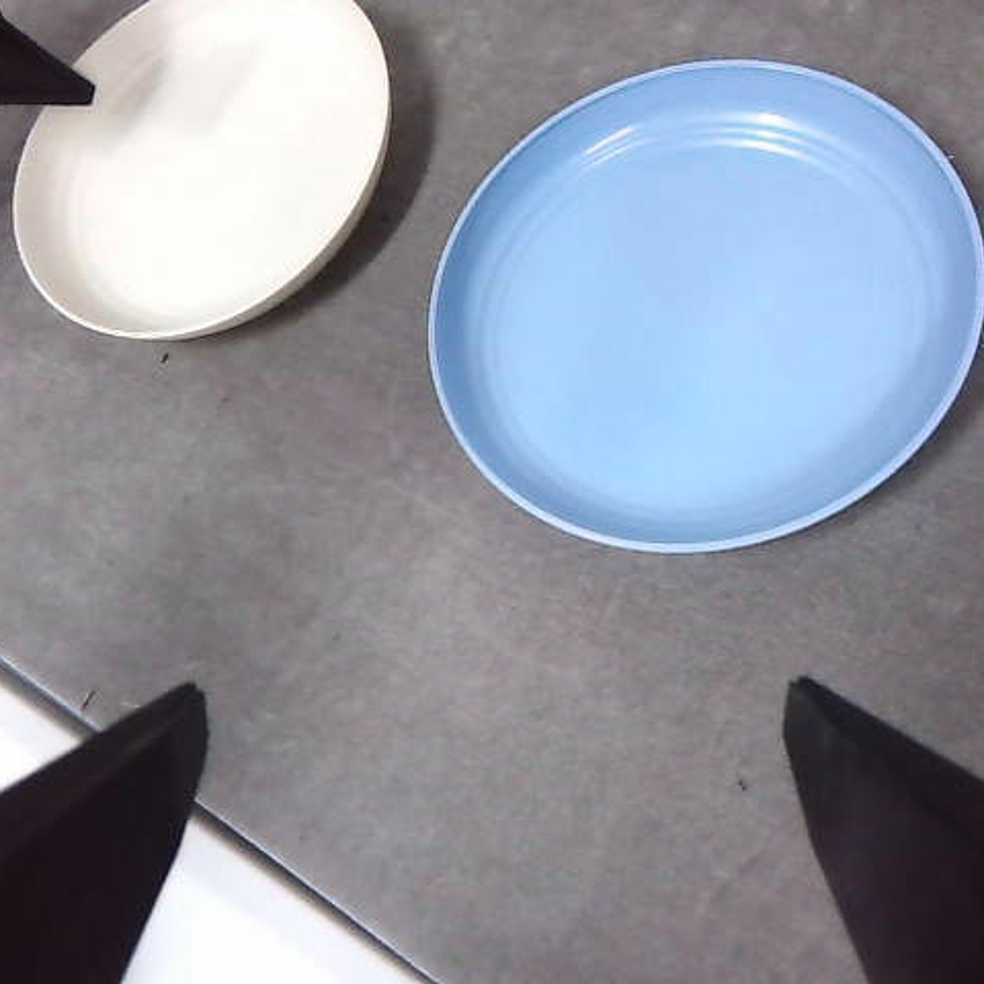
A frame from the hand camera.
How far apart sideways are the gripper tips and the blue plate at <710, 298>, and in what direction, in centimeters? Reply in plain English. The lateral move that lines the hand up with the blue plate at <710, 298> is 8cm to the right.
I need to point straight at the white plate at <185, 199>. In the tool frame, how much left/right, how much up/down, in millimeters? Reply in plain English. The sideways and vertical offset from the gripper's axis to the white plate at <185, 199> is 151mm to the left and 40mm up.
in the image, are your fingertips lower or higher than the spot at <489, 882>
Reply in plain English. In the image, the fingertips appear higher than the spot at <489, 882>.
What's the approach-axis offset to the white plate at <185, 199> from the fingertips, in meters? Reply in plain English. The approach depth from the fingertips to the white plate at <185, 199> is about 0.37m.
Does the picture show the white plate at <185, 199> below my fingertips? No.
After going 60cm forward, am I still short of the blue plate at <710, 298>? No
